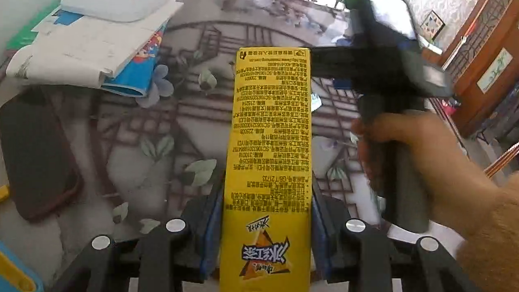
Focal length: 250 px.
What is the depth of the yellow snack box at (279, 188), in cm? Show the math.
Physical size ≈ 3.5 cm
Endpoints: (225, 187), (311, 189)
Size in the image = √((311 − 225)² + (189 − 187)²) = 86 px
Distance from the camera = focal length × physical size / size in the image = 250 × 3.5 / 86 = 10.2 cm
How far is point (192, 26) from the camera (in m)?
0.408
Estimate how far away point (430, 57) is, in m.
2.219
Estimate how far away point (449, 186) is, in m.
0.126
